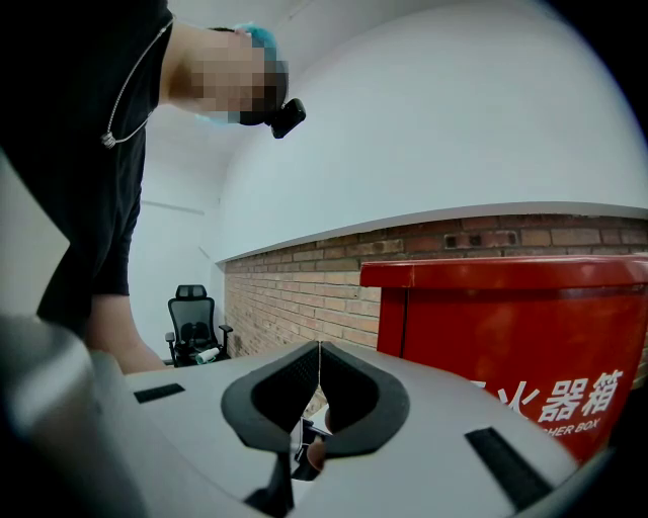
> Is a black office chair visible? Answer yes or no.
yes
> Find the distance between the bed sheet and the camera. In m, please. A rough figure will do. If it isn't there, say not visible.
not visible
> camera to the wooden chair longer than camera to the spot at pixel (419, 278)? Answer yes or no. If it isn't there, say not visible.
not visible
